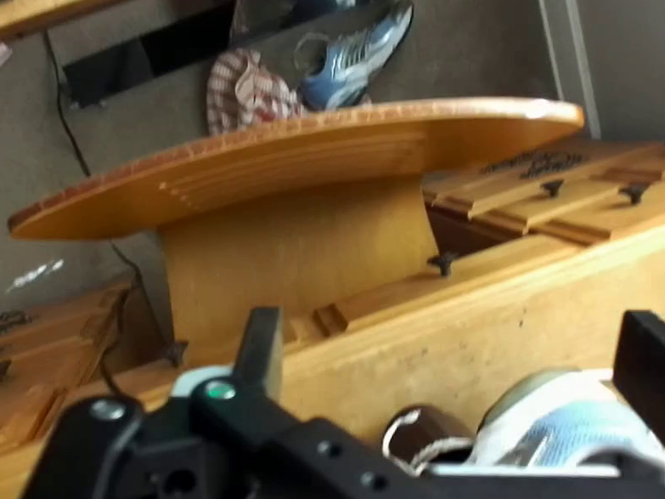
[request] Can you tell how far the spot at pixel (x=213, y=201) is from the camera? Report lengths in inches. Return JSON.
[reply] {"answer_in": 24.0}
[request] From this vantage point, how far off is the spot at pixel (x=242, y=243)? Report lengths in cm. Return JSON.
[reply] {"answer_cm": 82.5}
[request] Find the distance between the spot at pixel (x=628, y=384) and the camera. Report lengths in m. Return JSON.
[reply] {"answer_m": 0.153}
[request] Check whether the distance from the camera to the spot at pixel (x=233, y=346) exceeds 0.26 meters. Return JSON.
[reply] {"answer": true}
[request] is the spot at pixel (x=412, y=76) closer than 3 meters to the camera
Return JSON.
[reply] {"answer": true}
